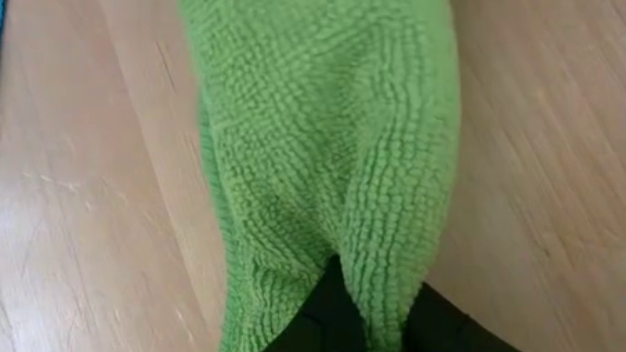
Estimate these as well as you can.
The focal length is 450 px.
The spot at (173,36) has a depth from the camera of 13 cm.
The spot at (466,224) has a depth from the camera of 9 cm.
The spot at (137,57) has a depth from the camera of 14 cm.
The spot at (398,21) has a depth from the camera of 9 cm.
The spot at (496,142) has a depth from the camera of 9 cm.
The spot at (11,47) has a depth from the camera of 16 cm.
